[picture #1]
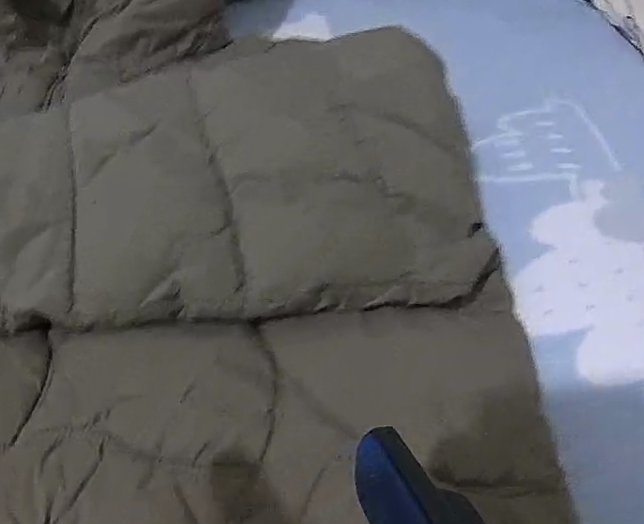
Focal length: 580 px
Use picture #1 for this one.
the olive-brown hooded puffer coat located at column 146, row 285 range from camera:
225 millimeters
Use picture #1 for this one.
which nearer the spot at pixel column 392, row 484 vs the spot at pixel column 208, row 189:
the spot at pixel column 392, row 484
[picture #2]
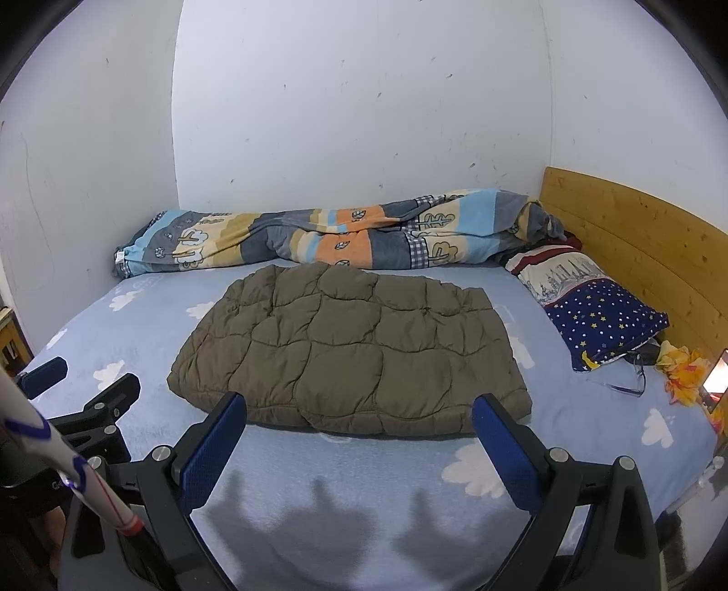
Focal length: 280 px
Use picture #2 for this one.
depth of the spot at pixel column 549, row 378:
423 millimeters
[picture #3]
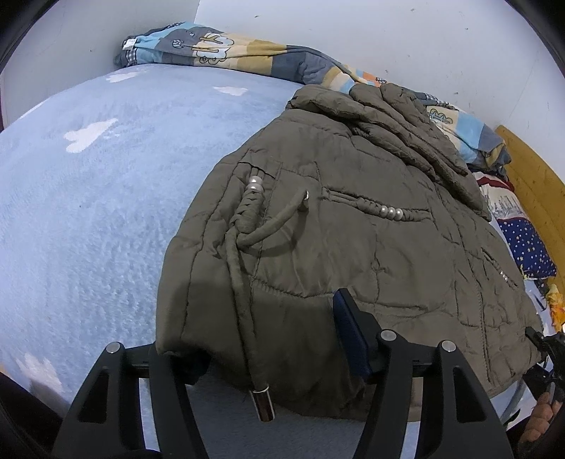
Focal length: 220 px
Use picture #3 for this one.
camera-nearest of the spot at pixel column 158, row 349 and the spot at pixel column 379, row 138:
the spot at pixel column 158, row 349
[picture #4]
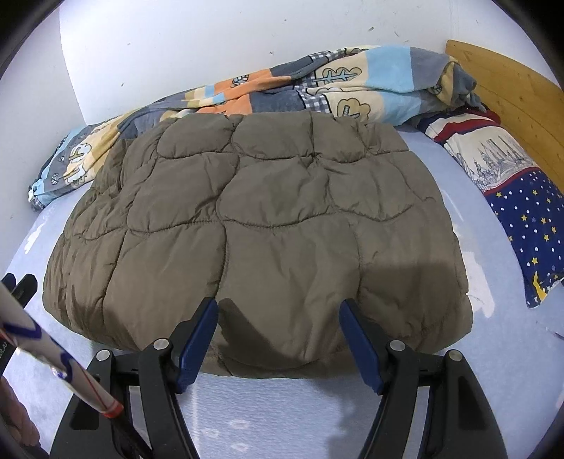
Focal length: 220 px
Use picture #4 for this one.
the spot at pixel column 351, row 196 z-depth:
172 millimeters
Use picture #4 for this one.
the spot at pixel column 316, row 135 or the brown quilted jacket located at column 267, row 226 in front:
the brown quilted jacket located at column 267, row 226
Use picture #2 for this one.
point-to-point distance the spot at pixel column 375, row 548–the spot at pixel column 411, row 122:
1363 millimeters
